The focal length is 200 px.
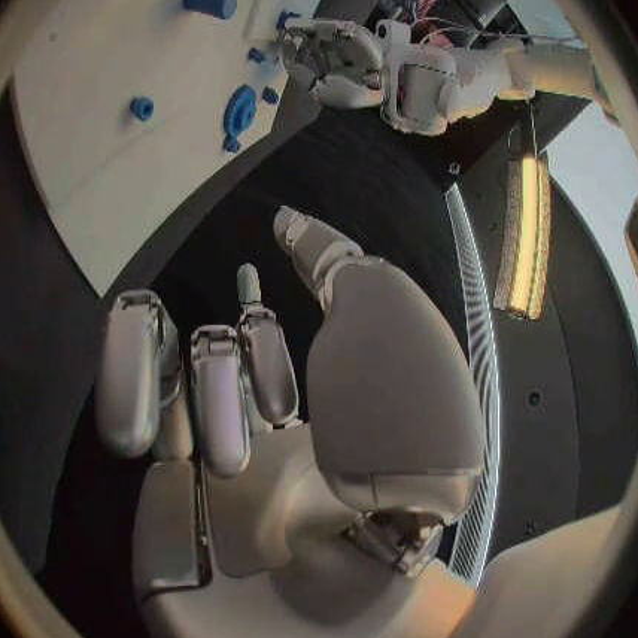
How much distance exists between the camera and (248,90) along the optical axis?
0.602ft

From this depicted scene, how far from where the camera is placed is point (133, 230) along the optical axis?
147 millimetres

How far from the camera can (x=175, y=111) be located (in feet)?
0.37

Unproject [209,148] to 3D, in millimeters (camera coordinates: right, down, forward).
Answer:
(-142, -181, 203)

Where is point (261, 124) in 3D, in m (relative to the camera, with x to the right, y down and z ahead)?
(-0.102, -0.291, 0.296)

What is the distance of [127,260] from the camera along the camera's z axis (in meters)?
0.16

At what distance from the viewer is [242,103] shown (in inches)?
7.44

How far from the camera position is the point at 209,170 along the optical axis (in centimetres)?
23.7

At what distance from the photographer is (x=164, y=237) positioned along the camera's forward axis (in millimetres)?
223

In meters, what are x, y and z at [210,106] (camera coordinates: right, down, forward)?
(-0.118, -0.193, 0.155)

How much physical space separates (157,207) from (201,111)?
0.10m

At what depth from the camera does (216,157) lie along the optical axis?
233 mm

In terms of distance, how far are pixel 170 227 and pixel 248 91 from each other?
18.5 cm

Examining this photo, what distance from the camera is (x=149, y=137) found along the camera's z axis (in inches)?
4.17

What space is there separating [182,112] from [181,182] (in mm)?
80
